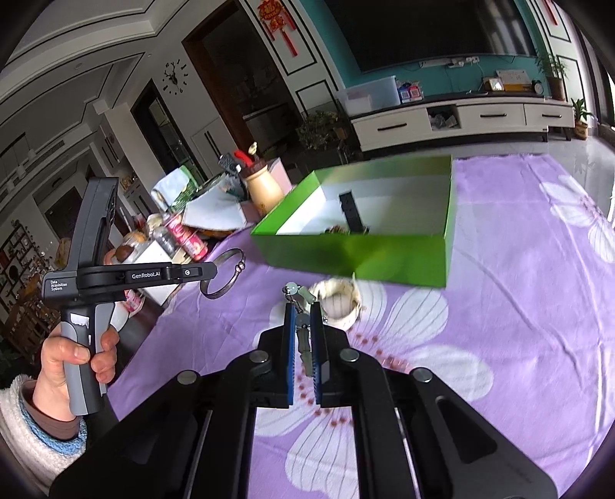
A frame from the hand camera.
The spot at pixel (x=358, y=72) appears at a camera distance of 1.57 metres.
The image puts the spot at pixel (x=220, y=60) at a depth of 2.70 metres.
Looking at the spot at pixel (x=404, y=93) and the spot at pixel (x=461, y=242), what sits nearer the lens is the spot at pixel (x=461, y=242).
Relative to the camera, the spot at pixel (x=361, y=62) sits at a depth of 1.45 metres.
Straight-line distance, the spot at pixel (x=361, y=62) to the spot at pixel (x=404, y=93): 0.46 metres.
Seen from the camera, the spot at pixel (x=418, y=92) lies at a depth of 1.35 metres.
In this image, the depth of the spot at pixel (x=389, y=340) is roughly 0.21 metres.
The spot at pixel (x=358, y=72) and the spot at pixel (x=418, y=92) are 0.56 metres apart.
